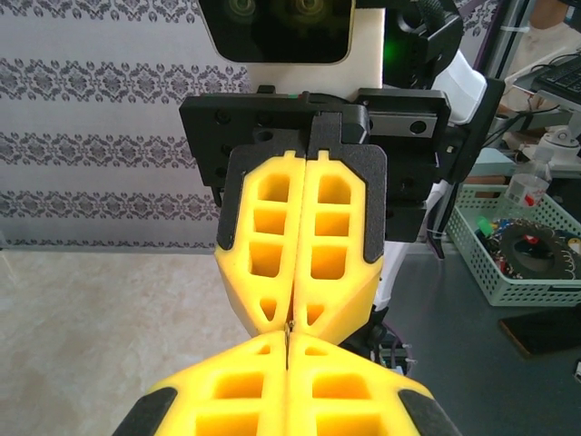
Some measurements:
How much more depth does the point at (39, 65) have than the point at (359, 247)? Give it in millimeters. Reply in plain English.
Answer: It's 505 millimetres farther away.
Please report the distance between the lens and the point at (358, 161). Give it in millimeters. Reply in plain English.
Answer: 118 millimetres.
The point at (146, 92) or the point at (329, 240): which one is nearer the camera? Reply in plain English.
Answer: Going with the point at (329, 240).
